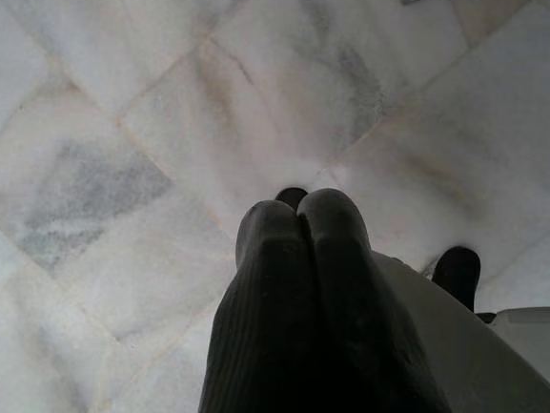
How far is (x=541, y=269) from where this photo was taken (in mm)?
632

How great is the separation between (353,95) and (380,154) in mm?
103

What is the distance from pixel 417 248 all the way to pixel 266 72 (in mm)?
371

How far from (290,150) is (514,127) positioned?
1.184ft

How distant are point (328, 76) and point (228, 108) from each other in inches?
6.50

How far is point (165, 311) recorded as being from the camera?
2.067ft

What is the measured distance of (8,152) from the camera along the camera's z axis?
1.981 ft

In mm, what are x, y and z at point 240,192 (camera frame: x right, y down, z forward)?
(-55, -23, 615)

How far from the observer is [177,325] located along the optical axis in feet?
2.075

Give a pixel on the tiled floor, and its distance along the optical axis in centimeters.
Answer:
[107,113], 60.1 centimeters

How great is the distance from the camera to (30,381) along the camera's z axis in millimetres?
635

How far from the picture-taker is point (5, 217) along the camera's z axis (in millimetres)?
613

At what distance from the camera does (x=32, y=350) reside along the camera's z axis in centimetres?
63.1

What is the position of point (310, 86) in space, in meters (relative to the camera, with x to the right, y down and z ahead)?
(0.055, -0.189, 0.605)

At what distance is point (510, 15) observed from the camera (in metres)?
0.603
